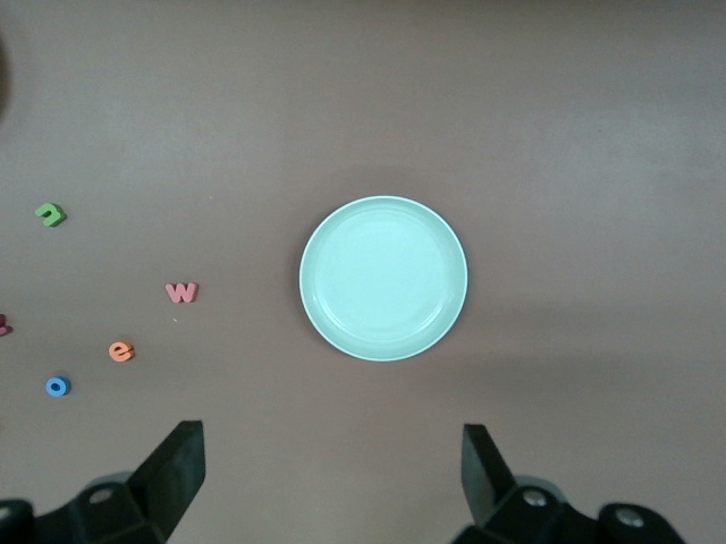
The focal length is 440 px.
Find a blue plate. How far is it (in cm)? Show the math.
Location: (383, 263)
Edge pixels: (300, 278), (466, 278)
Size in pixels = 466 − 300 = 166 px
Real size ≈ 19.8 cm
Distance = focal length × real size / size in pixels = 440 × 19.8 / 166 = 52.5 cm
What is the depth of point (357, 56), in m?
0.505
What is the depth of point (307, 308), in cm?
52.3
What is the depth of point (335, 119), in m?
0.515
